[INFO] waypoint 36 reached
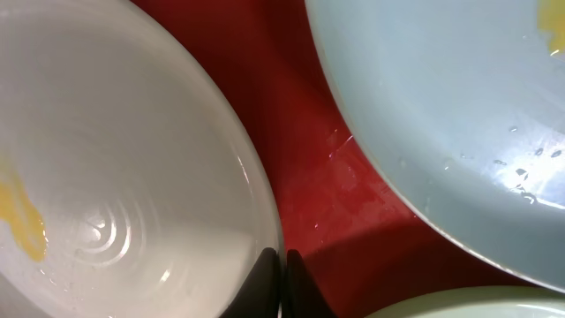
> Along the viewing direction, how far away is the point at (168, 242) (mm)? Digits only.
116
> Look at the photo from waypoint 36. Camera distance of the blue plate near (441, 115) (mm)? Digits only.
82
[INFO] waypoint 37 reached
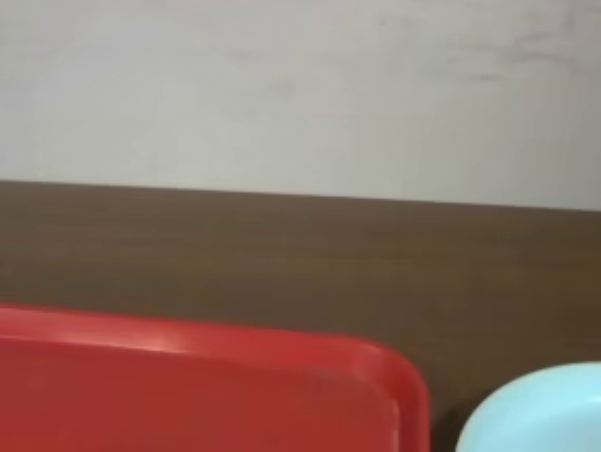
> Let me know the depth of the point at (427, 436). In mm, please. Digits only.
322
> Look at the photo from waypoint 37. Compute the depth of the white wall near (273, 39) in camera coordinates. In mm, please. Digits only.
574
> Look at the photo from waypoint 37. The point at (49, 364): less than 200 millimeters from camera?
no
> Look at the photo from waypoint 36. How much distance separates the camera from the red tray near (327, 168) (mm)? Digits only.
100
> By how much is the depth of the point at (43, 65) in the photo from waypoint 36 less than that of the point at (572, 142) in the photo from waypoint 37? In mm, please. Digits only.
475
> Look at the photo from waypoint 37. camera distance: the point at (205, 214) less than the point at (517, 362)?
no
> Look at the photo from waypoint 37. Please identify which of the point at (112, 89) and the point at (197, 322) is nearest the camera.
point at (197, 322)
